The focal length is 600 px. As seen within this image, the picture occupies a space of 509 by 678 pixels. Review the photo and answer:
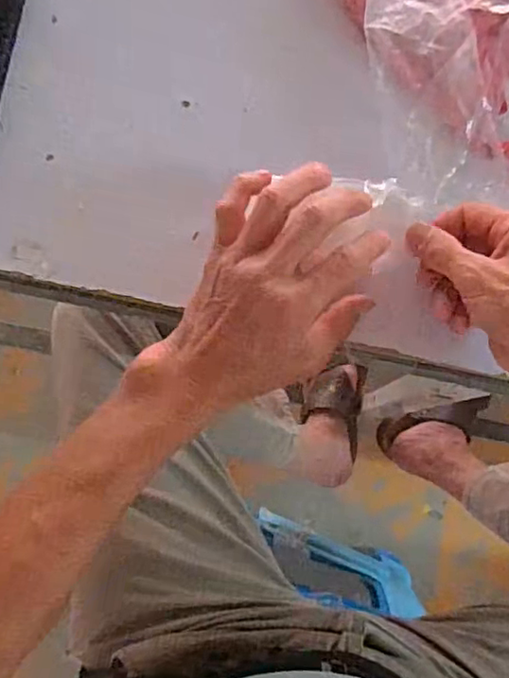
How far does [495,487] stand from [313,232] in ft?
1.96

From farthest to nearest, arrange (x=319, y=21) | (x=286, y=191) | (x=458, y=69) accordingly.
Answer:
(x=319, y=21)
(x=458, y=69)
(x=286, y=191)

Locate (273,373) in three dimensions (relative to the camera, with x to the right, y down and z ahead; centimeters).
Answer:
(1.5, 2.3, 37.7)

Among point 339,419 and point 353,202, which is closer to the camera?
point 353,202

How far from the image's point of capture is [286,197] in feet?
1.18

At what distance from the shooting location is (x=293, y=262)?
0.36 metres

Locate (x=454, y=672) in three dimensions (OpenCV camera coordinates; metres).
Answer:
(0.178, 0.297, 0.484)

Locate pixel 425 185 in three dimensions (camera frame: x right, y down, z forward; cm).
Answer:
(12.5, -10.8, 42.5)

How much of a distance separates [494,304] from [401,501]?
897mm

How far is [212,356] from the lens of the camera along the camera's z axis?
370mm

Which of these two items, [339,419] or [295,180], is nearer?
[295,180]

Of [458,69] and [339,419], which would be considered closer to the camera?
[458,69]

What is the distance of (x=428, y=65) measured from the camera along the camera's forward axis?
16.38 inches

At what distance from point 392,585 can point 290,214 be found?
76.8 cm

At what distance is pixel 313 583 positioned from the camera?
2.871ft

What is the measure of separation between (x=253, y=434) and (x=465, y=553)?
571 mm

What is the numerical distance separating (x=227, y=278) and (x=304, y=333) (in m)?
0.06

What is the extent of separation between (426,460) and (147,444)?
64.0 centimetres

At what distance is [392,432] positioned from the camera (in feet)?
3.16

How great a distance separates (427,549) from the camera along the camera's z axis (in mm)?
1105

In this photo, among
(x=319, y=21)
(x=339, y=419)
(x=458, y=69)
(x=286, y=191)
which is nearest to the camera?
(x=286, y=191)

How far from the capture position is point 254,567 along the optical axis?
1.817 ft

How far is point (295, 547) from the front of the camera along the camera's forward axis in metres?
0.90
